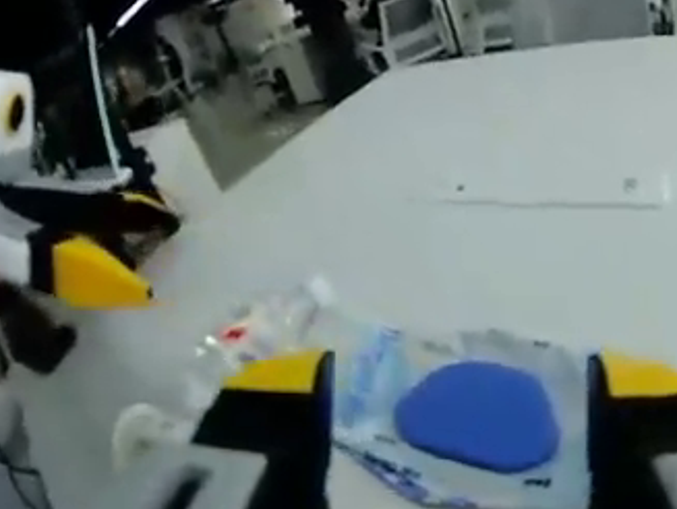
<question>Depth reading at the spot at pixel [667, 185]? (in cm) Reply in plain English.</question>
<answer>About 33.1 centimeters.</answer>
<question>What's the depth of the spot at pixel [255, 313] in this frame? (in cm) Reply in plain English.</question>
<answer>The spot at pixel [255, 313] sits about 37.4 centimeters away.</answer>
<question>Who's farther from the camera here, the spot at pixel [404, 232] or the spot at pixel [191, 92]? Reply in plain English.</question>
<answer>That would be the spot at pixel [191, 92].</answer>
<question>What's the length of the vector from the spot at pixel [404, 232] to the spot at pixel [255, 313]? (in cm) Reply in plain English.</question>
<answer>Just about 19.4 centimeters.</answer>
<question>Give me the direct distance from the spot at pixel [392, 214] to the spot at pixel [191, 92]. (in cm) Reply in plain English.</question>
<answer>Around 547.5 centimeters.</answer>
